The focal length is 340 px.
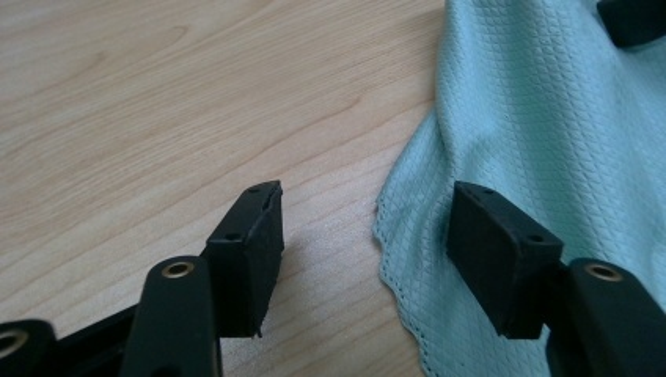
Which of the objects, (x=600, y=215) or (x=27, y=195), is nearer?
(x=600, y=215)

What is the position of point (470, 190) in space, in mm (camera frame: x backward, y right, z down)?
(-87, 35, 0)

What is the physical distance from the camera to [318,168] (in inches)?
5.00

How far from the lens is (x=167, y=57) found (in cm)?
16.6

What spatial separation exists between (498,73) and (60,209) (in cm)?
16.6

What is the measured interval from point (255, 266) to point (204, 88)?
0.109 metres

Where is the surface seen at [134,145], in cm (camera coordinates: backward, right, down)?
(-13.7, -8.1, -1.8)

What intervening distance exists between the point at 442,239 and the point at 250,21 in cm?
15.1

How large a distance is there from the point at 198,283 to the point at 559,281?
0.067 meters

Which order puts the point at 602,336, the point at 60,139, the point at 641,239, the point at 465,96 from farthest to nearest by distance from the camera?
1. the point at 60,139
2. the point at 465,96
3. the point at 641,239
4. the point at 602,336

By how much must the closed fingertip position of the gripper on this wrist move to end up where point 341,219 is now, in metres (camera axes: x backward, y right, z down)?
(-0.002, -0.007, 0.003)

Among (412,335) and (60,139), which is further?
(60,139)

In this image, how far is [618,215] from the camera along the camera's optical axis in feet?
0.282

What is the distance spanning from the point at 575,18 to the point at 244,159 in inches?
4.64

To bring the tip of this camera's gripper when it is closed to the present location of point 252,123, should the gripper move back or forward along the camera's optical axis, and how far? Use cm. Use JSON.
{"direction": "forward", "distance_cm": 2.7}

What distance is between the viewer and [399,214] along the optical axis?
0.377 feet

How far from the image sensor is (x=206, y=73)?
0.520ft

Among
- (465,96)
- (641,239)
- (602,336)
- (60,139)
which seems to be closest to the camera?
(602,336)

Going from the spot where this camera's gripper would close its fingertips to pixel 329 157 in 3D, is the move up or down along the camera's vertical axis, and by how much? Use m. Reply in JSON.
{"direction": "up", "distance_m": 0.019}

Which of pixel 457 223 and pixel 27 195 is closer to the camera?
pixel 457 223

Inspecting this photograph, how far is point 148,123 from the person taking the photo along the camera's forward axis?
14.4cm

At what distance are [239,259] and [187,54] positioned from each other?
0.137 metres

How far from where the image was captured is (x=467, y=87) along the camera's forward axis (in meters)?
0.118

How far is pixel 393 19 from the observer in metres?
0.173

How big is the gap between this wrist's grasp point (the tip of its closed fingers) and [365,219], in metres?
0.003

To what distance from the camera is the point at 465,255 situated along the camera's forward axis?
0.085 m

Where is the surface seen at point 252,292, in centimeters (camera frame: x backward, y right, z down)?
(-7.0, -1.7, 2.2)
